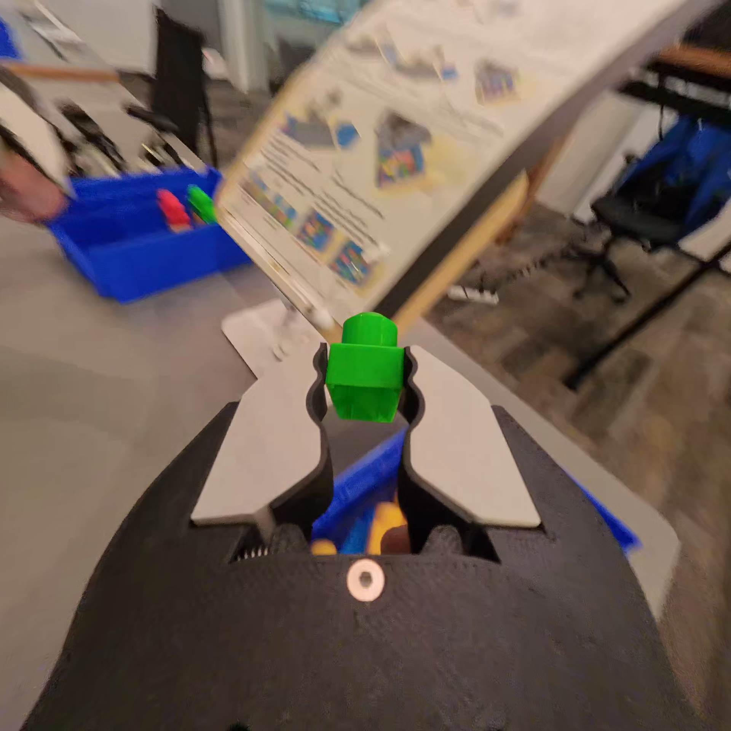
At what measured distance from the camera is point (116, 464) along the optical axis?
341mm

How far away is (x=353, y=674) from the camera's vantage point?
41 millimetres

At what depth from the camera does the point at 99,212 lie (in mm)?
547

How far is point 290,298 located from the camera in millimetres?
306

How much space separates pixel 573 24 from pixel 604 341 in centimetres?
217.5

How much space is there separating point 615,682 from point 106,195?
78.1 centimetres

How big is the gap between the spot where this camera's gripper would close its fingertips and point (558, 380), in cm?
185.2

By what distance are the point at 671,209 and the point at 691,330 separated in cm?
88.7

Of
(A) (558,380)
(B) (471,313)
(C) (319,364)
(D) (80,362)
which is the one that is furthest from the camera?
(B) (471,313)

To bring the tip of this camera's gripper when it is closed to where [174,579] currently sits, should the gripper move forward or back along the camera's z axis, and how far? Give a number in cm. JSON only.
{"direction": "back", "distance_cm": 9.2}

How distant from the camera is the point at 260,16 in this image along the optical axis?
3919 mm

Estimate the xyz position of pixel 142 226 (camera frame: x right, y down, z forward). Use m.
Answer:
(-0.439, -0.274, 0.604)

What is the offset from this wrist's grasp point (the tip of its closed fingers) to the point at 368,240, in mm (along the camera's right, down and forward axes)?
(3, -115, 156)

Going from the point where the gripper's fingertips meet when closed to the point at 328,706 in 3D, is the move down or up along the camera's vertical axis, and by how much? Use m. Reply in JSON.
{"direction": "down", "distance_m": 0.050}

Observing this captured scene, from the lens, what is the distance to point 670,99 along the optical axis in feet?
3.204

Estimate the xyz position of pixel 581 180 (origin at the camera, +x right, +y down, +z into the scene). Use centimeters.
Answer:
(217.3, -185.6, 307.9)

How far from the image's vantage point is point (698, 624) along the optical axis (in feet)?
3.391

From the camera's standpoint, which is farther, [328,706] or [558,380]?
[558,380]

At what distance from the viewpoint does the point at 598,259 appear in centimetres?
227.4

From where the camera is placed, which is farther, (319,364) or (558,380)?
(558,380)

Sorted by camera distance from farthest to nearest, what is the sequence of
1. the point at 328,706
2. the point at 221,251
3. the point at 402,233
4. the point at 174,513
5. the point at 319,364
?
the point at 221,251 > the point at 402,233 > the point at 319,364 > the point at 174,513 > the point at 328,706

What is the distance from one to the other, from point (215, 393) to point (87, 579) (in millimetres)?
215

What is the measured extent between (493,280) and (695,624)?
1914 millimetres

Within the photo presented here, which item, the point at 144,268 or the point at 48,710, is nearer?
the point at 48,710

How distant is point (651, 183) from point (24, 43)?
3565 mm

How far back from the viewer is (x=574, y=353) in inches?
72.50

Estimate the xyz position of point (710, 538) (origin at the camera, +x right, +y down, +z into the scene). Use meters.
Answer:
(1.391, 0.696, 1.237)
